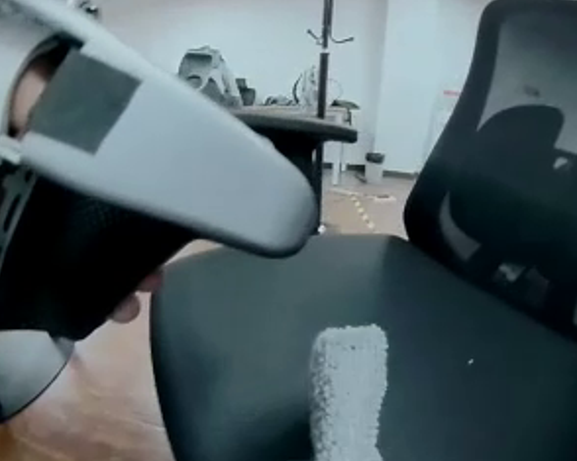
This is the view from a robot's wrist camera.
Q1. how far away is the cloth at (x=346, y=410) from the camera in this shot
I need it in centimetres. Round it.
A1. 7 cm

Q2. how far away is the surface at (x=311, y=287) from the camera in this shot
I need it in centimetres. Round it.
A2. 33 cm

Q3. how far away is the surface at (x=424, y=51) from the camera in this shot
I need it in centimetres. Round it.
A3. 305 cm

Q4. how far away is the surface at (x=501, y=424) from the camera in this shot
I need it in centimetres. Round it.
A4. 15 cm

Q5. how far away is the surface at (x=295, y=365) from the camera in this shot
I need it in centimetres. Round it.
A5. 22 cm

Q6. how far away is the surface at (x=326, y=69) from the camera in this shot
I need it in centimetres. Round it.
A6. 150 cm

